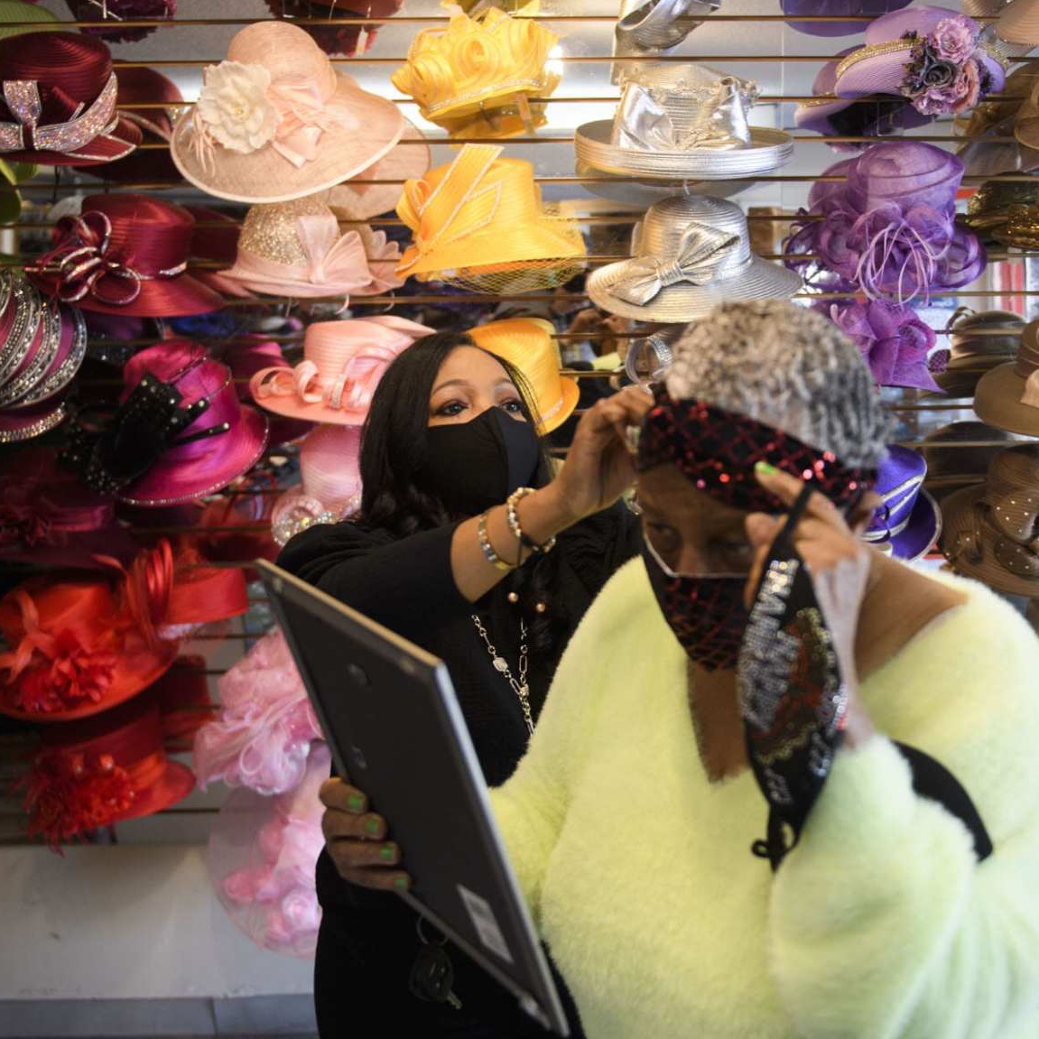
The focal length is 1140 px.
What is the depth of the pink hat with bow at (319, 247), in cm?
244.5
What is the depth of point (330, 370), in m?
2.436
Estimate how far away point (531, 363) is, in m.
2.500
